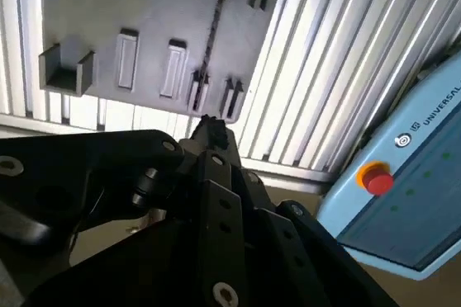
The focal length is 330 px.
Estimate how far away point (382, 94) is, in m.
0.358
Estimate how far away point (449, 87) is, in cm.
31.6
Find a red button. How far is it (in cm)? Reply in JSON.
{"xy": [378, 181], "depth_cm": 34.7}
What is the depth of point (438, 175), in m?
0.379
